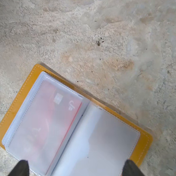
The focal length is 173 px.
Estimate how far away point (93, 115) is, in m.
0.199
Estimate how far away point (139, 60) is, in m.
0.213
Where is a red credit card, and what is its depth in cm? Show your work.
Location: (47, 118)
Endpoints: (24, 115), (65, 136)
Apparent span = √((65 − 24)² + (136 − 115)²) = 46 px
True span ≈ 5.5 cm
Depth = focal length × true span ÷ apparent span = 173 × 5.5 ÷ 46 = 20.7 cm
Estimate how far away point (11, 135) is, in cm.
20.5
